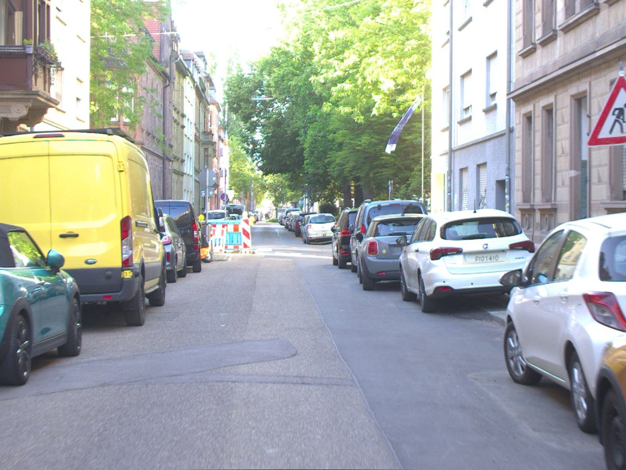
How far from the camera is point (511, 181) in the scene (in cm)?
3363

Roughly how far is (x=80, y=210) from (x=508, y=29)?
1949 cm

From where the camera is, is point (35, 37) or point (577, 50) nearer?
point (577, 50)

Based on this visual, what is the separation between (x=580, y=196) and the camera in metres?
25.4

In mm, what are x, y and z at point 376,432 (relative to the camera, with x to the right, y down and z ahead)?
(441, 1353, 9263)

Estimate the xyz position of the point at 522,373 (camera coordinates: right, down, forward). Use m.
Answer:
(1.90, 1.25, 12.25)

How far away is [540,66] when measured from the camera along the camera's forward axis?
29.4 meters

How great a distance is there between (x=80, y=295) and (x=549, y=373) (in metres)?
4.92

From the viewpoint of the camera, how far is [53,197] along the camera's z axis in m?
16.5

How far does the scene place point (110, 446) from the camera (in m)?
8.65

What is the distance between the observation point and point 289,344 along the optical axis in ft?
49.1

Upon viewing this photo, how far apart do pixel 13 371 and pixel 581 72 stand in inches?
639

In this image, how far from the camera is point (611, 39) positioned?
2308cm

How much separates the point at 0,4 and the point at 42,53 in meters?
1.43

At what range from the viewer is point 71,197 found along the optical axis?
1652 cm

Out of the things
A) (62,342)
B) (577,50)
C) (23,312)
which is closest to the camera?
(23,312)

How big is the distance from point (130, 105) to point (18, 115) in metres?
24.3

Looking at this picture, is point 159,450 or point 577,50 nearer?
point 159,450

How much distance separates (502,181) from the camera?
34362 millimetres

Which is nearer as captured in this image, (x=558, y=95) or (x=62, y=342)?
(x=62, y=342)

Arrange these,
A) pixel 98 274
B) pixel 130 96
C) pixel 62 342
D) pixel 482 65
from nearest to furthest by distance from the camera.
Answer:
pixel 62 342 → pixel 98 274 → pixel 482 65 → pixel 130 96

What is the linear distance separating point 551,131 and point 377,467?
20887 millimetres

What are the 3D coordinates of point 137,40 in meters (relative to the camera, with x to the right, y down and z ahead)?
(-7.33, -8.08, 55.93)
